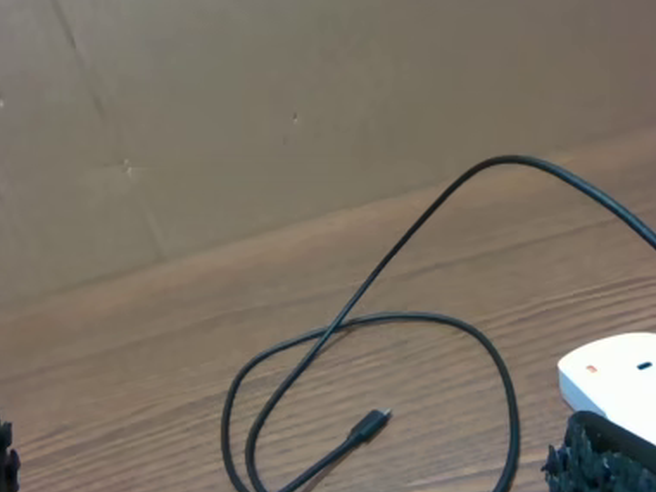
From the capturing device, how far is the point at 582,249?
456 mm

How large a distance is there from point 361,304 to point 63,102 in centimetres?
38.1

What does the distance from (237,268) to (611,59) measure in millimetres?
455

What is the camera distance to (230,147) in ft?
1.988

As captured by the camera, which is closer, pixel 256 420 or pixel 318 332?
pixel 256 420

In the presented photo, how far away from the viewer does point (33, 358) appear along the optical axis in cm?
52.4

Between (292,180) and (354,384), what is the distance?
0.301 m

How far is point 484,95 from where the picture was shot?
610 mm

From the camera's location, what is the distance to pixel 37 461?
1.289 feet

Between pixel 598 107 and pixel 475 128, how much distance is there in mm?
136

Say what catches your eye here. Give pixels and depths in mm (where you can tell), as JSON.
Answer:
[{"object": "brown cardboard wall", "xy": [263, 80], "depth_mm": 581}, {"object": "cable", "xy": [435, 373]}]

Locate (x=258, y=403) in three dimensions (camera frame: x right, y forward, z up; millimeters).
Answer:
(-49, 390, -109)

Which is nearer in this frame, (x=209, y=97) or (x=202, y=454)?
(x=202, y=454)

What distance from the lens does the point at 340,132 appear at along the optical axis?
61.1cm

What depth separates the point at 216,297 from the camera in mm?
539

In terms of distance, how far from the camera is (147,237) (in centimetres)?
63.9

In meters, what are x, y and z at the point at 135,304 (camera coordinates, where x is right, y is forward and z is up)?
(-0.199, 0.569, -0.061)

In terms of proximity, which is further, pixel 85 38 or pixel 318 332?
pixel 85 38
